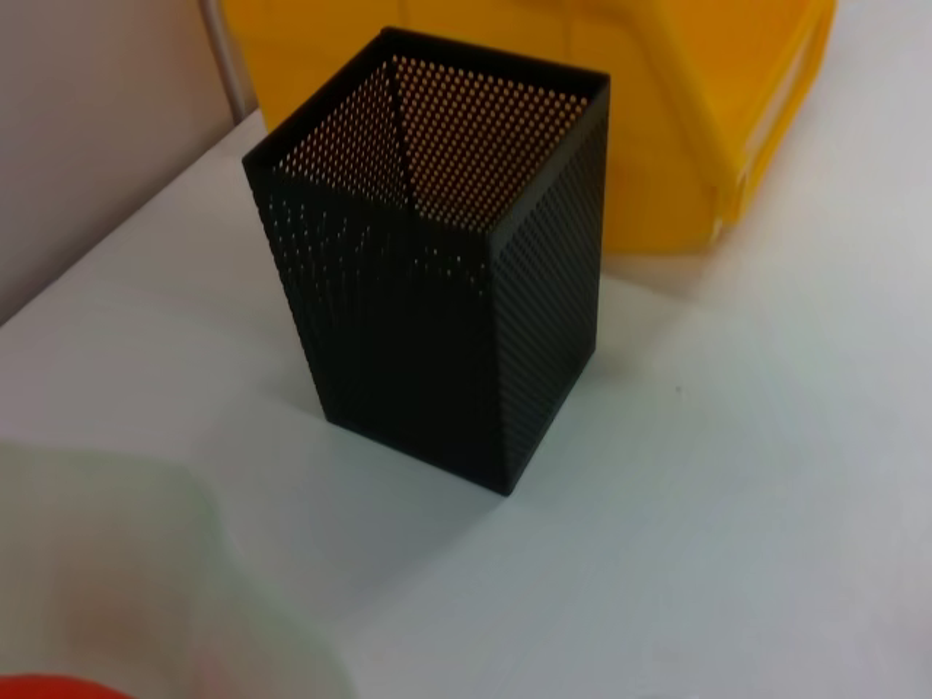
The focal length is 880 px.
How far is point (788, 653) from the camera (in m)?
0.24
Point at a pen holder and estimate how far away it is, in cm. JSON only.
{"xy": [439, 322], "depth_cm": 23.0}
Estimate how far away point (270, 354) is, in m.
0.33
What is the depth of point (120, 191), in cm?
38.2
